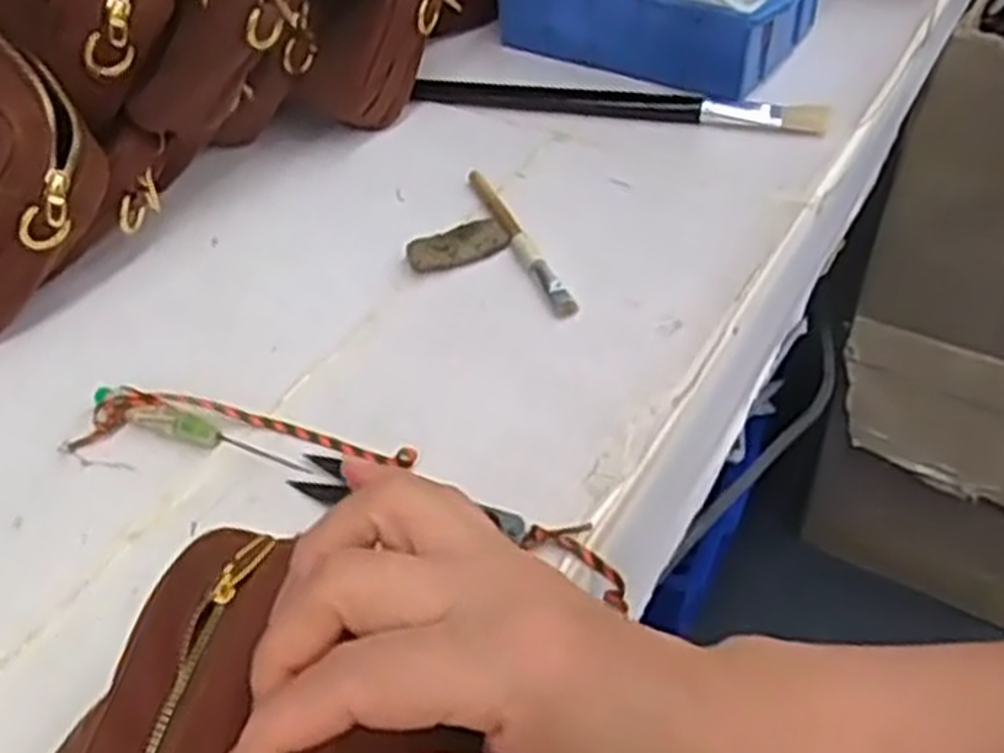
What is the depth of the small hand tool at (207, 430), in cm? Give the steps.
Edge pixels: (69, 445), (315, 472)
True size across the line of sight ≈ 10.8 cm
Size in the image = sqrt((315 - 69)^2 + (472 - 445)^2) = 247 px
Focal length ≈ 1030 px
Depth = focal length * true size / size in the image = 1030 * 10.8 / 247 = 45.0 cm
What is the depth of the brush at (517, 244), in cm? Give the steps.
Edge pixels: (471, 170), (571, 316)
True size across the line of sight ≈ 9.4 cm
Size in the image = sqrt((571 - 471)^2 + (316 - 170)^2) = 177 px
Depth = focal length * true size / size in the image = 1030 * 9.4 / 177 = 54.7 cm
